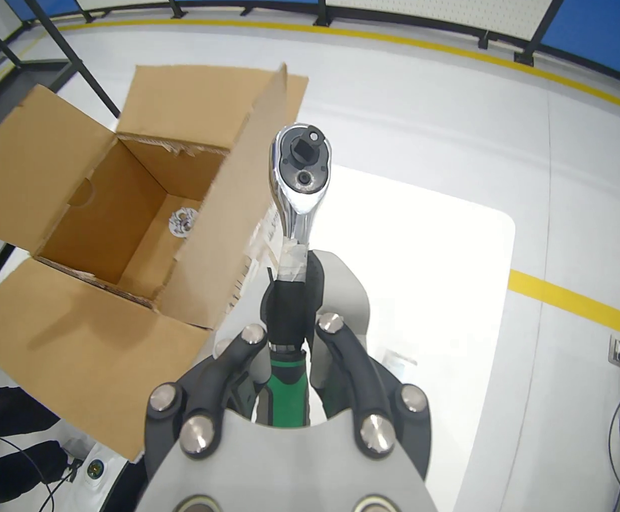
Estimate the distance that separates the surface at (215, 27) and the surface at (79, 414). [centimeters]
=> 278.4 cm
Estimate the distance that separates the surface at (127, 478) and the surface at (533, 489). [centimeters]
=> 121.7 cm
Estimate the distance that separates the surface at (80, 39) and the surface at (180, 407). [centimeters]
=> 369.3 cm
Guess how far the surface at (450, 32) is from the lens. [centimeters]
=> 172.5 cm
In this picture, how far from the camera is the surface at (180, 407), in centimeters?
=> 6.7 cm
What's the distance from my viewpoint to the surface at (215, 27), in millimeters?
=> 1944 mm
